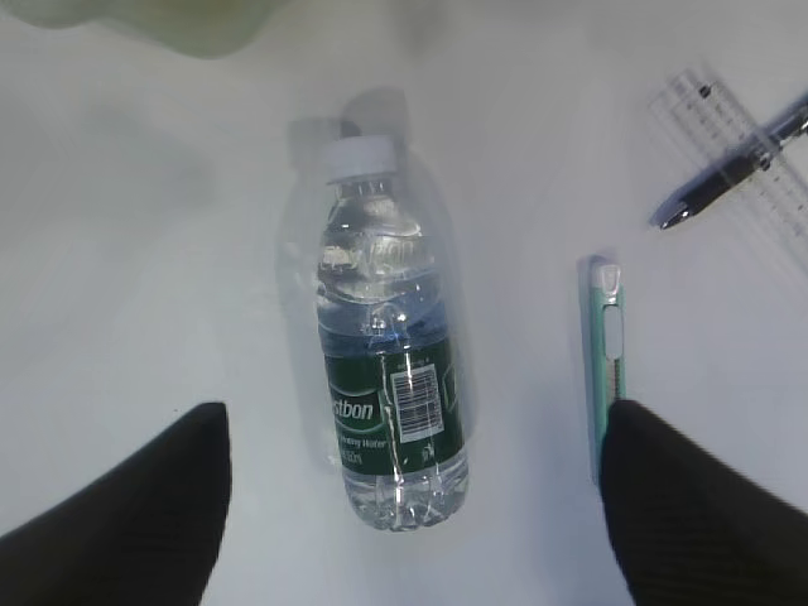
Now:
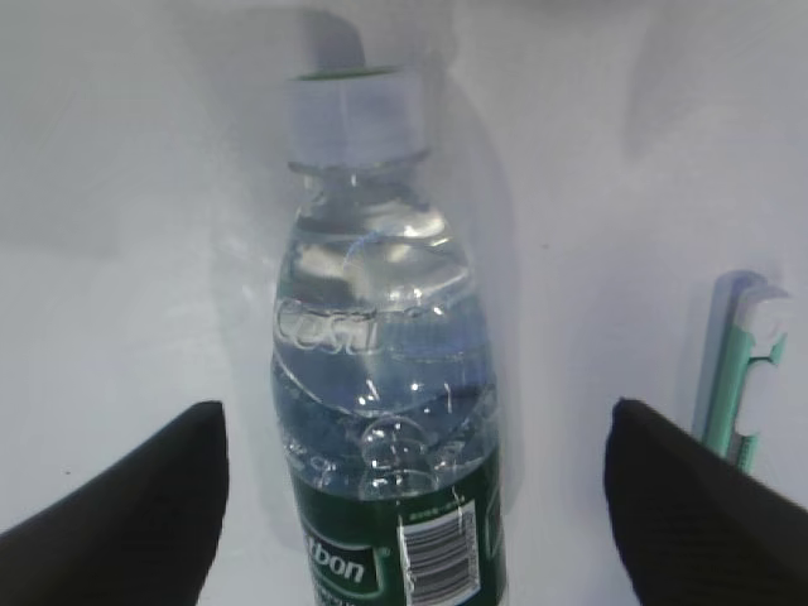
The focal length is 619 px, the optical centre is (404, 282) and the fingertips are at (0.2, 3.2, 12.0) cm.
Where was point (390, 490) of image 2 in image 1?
[385, 349]
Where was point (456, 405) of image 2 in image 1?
[422, 299]
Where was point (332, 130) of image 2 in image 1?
[348, 159]
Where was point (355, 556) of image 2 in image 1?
[367, 399]
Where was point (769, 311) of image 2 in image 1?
[608, 272]
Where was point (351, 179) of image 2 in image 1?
[359, 189]
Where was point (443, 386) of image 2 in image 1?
[412, 288]
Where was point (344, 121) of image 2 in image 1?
[353, 154]
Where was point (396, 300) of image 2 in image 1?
[384, 238]
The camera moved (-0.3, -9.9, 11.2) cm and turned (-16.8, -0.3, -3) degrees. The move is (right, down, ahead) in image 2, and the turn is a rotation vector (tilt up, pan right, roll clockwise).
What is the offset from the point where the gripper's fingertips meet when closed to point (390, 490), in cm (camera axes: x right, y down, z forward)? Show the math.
In image 1: (385, 349)
Lens distortion: small
Without the rotation = (385, 349) rotated by (16.8, 0.3, 3) degrees = (389, 165)
Shift in y = 165 - 490 = -325 px
Pixels from centre = 165 - 282 = -117 px
Depth = (focal length * move down - pixels from centre * move ahead) / shift = (619 * (-9.9) - (-117) * 11.2) / (-325) = (-6128.1 - (-1310.4)) / (-325) = -4817.7 / (-325) = 14.8 cm
Right of the camera = (x - centre x) * depth / focal length = (390 - 404) * 14.8 / 619 = -0.3 cm
Down from the camera = (y - centre y) * depth / focal length = (490 - 282) * 14.8 / 619 = 5.0 cm
From the fingertips = (right, down, depth) - fingertips = (-0.3, 5.0, 14.8) - (0.2, 3.2, 12.0) = (-0.5, 1.8, 2.8) cm
Is that point where the fingertips would close? no
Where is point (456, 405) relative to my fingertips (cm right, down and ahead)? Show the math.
In image 1: (422, 299)
Lens distortion: small
Without the rotation = (422, 299) rotated by (16.8, 0.3, 3) degrees = (430, 115)
Shift in y = 115 - 405 = -290 px
Pixels from centre = 115 - 282 = -167 px
Depth = (focal length * move down - pixels from centre * move ahead) / shift = (619 * (-9.9) - (-167) * 11.2) / (-290) = (-6128.1 - (-1870.4)) / (-290) = -4257.7 / (-290) = 14.7 cm
Right of the camera = (x - centre x) * depth / focal length = (456 - 404) * 14.7 / 619 = 1.2 cm
Down from the camera = (y - centre y) * depth / focal length = (405 - 282) * 14.7 / 619 = 2.9 cm
From the fingertips = (right, down, depth) - fingertips = (1.2, 2.9, 14.7) - (0.2, 3.2, 12.0) = (1.0, -0.3, 2.7) cm
Is that point where the fingertips would close? no
